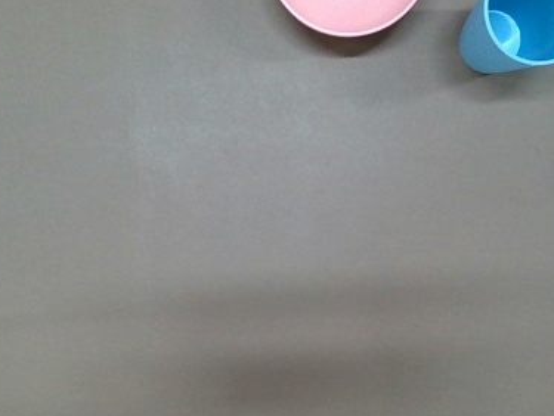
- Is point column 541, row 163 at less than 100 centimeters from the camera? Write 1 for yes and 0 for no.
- 1
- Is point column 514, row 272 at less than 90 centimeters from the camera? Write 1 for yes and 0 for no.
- 1
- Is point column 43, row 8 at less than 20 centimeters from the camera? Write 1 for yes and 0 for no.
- 0
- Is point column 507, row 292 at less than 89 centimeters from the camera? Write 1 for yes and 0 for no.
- 1
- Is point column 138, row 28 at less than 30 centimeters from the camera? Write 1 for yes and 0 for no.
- 0
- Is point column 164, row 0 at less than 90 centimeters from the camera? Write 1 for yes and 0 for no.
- 1
